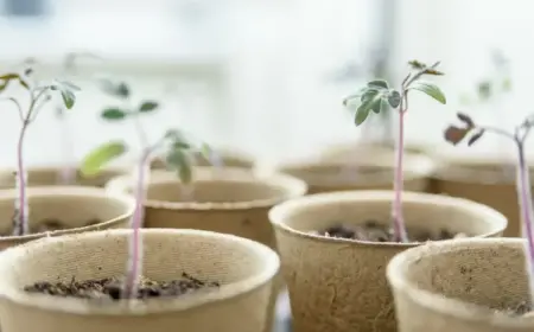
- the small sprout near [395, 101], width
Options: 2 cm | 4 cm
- 4 cm
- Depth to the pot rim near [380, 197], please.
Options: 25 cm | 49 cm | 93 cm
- 49 cm
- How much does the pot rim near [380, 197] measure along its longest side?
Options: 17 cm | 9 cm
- 9 cm
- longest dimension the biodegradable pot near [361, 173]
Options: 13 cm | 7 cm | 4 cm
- 7 cm
